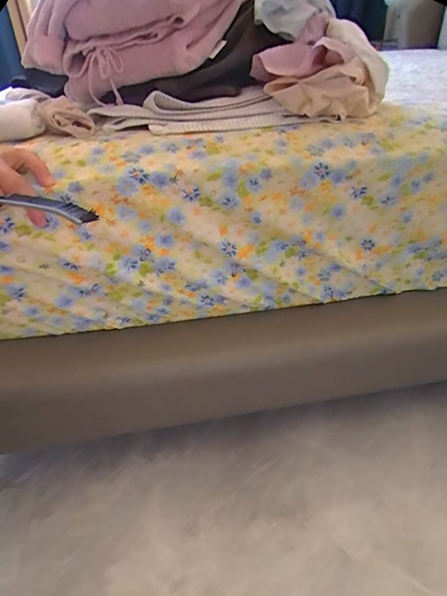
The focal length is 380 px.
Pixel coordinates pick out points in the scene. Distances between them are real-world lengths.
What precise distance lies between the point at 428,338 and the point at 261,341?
23.3cm

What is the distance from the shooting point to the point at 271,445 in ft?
2.06

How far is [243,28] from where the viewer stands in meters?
0.51

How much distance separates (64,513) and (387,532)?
451 millimetres

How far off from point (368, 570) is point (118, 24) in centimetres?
75.1

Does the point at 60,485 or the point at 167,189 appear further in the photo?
the point at 60,485

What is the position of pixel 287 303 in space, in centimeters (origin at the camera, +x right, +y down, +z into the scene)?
(9.4, 0.8, 55.1)

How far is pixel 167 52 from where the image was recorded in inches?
18.52

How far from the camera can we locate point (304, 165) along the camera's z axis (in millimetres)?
437

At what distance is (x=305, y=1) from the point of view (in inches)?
19.18

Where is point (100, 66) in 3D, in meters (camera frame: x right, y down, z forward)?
(-0.165, -0.310, 0.503)

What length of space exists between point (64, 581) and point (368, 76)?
2.523 ft

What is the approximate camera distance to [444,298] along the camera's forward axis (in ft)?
1.90

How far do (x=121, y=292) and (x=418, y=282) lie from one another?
441mm

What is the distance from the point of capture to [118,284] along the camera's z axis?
475 mm

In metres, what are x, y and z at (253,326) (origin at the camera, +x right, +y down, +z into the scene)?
(0.042, 0.041, 0.539)

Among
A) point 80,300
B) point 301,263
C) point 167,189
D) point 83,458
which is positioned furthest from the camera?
point 83,458

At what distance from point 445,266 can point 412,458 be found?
0.31m

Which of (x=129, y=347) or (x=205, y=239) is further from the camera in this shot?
(x=129, y=347)

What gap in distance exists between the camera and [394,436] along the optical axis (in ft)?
2.05

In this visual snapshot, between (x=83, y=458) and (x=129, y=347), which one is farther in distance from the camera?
(x=83, y=458)

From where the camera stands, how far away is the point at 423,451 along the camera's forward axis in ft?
1.98

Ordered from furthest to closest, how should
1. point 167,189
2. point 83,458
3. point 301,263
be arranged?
1. point 83,458
2. point 301,263
3. point 167,189
